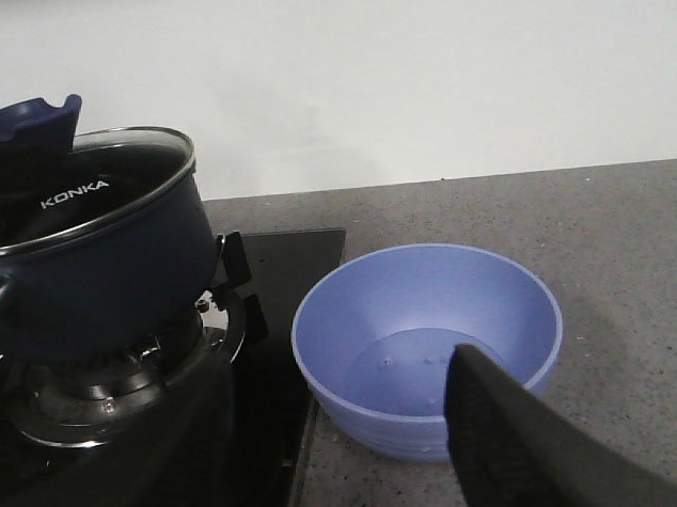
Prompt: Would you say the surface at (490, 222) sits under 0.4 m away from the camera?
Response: No.

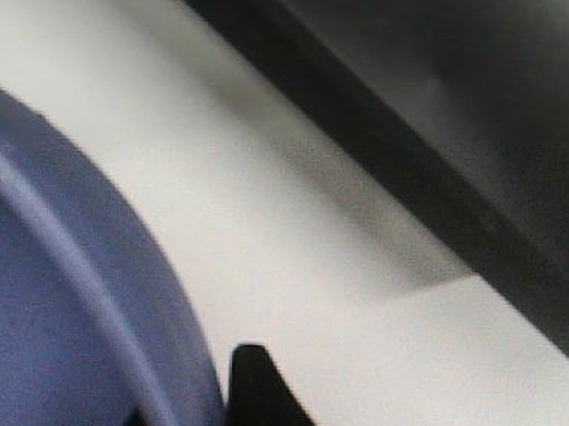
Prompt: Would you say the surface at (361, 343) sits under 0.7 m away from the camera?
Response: Yes.

